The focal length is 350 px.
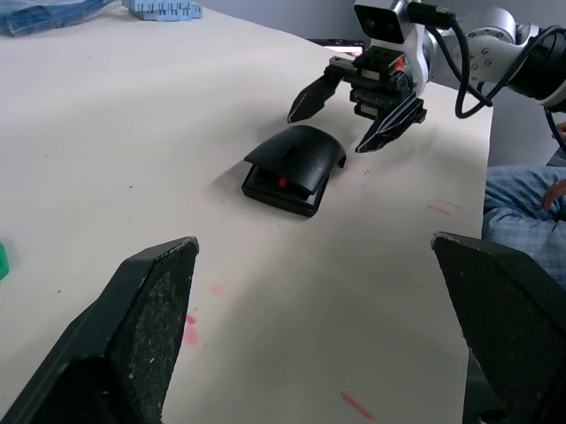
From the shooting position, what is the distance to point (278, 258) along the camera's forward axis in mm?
215

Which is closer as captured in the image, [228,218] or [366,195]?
[228,218]

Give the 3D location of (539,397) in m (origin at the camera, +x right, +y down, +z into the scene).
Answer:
(0.046, 0.035, 0.062)

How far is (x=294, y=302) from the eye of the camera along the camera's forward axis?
189 millimetres

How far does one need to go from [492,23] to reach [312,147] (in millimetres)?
223

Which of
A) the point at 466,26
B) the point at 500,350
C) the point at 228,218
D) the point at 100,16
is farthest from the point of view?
the point at 100,16

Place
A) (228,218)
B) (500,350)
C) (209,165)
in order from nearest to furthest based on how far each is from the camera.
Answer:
(500,350) < (228,218) < (209,165)

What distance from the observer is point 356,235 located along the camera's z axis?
0.819 feet

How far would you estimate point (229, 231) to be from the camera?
225 mm

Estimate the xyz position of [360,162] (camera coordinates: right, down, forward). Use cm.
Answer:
(7.1, -4.6, 34.1)

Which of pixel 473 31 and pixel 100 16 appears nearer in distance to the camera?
pixel 473 31

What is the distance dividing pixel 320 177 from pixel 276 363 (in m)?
0.142

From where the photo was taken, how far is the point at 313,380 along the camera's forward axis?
0.508 feet

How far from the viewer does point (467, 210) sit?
31.3 centimetres

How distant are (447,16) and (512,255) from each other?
0.834ft

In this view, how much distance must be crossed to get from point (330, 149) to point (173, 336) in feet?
0.731

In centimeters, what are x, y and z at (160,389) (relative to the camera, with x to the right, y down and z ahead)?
(-2.7, 3.8, 7.2)

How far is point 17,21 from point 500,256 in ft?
1.916

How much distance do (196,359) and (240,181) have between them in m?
0.152

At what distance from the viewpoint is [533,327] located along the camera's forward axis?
64mm

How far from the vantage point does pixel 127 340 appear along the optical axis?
0.060 m

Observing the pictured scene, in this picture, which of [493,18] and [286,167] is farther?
[493,18]

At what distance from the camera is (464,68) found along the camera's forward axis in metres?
0.313
